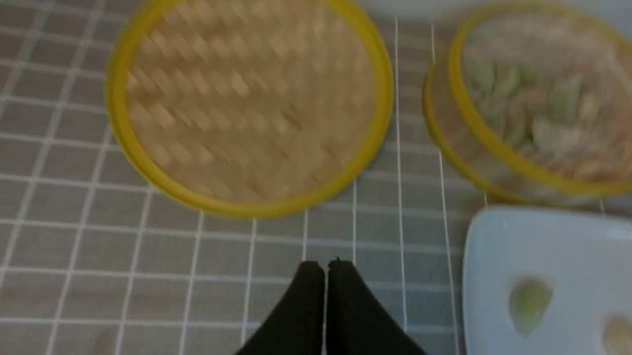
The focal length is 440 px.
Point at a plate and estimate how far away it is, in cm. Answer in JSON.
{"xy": [567, 248], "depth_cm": 46.2}
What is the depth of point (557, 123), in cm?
47.9
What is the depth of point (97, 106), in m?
0.42
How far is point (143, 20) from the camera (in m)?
0.40
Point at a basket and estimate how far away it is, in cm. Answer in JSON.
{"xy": [249, 90], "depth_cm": 43.8}
